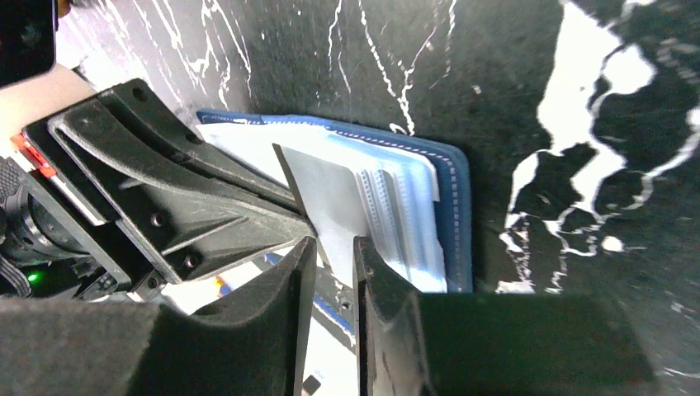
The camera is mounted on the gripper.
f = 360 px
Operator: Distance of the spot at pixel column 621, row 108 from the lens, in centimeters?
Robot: 7.0 centimeters from the camera.
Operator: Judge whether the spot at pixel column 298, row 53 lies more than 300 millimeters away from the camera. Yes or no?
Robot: no
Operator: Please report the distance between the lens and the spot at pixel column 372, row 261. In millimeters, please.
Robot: Depth: 110 millimeters.
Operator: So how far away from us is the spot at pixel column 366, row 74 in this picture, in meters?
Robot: 0.114 meters or so.
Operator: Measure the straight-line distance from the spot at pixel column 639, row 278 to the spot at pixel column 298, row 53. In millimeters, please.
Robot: Looks like 125 millimeters.
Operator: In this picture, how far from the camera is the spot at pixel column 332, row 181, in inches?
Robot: About 5.7 inches from the camera.
